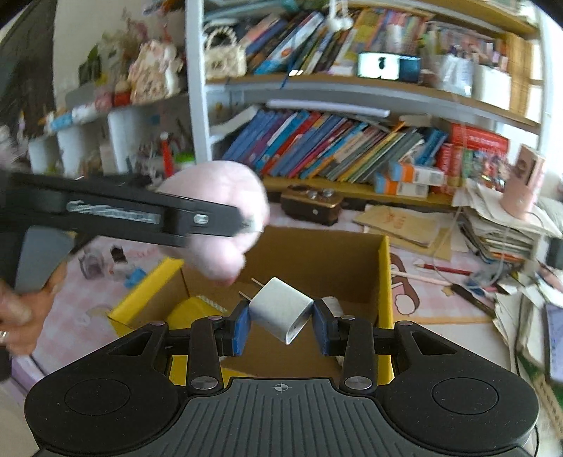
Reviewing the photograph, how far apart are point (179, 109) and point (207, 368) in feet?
3.46

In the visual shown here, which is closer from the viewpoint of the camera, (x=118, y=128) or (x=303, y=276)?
(x=303, y=276)

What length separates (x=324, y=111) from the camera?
2.017 ft

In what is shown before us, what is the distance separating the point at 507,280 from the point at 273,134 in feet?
2.16

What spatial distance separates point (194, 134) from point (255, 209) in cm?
56.2

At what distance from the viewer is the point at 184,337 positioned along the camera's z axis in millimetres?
83

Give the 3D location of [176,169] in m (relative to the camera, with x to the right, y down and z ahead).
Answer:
(-0.329, -0.226, 0.743)

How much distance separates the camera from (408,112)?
627 mm

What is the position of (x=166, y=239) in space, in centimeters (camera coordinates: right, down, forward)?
(-5.0, -0.1, 10.7)

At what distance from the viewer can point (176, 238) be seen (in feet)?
0.36

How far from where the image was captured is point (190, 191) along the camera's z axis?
0.15 metres

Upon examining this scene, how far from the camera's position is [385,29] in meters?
0.45

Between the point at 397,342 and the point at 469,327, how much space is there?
0.34 meters

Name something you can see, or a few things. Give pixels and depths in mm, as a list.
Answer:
- toy (228,181): 159 mm
- big white bookshelf (197,105): 576 mm

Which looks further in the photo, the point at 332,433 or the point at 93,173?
the point at 93,173

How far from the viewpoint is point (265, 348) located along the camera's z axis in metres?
0.30

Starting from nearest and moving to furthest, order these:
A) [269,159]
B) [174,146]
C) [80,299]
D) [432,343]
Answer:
1. [432,343]
2. [80,299]
3. [269,159]
4. [174,146]

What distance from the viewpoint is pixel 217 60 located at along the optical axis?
0.52 m
